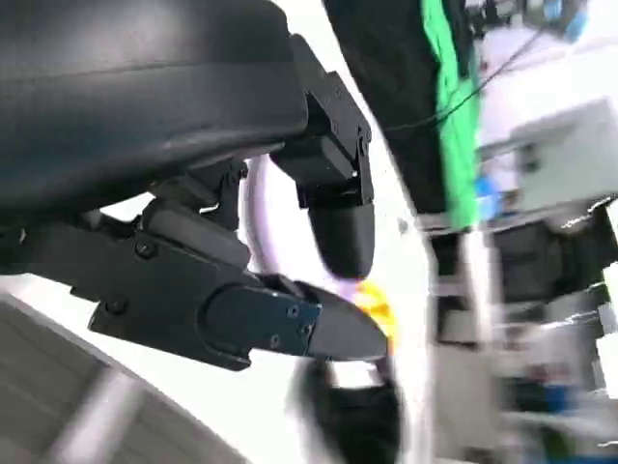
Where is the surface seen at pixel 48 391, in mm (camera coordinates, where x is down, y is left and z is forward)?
(326, 543, 770)

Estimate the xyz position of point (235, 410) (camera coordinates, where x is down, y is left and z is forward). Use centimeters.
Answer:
(12.6, 5.6, 26.9)

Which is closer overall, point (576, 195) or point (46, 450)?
point (46, 450)

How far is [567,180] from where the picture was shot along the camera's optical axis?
124.9 cm

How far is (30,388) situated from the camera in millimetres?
744

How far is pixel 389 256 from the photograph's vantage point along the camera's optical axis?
614mm

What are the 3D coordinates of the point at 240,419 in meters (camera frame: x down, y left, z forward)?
(0.134, 0.053, 0.273)

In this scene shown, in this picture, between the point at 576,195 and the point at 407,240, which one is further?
the point at 576,195

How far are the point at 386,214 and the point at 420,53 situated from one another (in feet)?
1.324

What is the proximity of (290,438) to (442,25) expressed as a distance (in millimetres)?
888

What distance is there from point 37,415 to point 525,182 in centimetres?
155.0

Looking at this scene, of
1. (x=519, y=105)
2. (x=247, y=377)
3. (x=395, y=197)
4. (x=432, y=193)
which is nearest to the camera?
(x=247, y=377)

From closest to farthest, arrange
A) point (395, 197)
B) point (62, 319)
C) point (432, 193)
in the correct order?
point (62, 319)
point (395, 197)
point (432, 193)

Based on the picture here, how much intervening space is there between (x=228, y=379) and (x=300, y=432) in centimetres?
10.6

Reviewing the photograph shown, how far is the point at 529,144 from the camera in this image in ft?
4.580

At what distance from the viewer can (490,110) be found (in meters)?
1.980

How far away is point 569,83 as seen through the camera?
1792mm

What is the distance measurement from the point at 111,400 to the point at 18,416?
166mm

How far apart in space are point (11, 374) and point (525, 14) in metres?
1.524

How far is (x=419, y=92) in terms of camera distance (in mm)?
842

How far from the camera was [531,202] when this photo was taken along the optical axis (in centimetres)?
129.7

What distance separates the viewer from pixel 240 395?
27.6cm

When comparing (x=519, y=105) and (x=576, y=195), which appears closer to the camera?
(x=576, y=195)
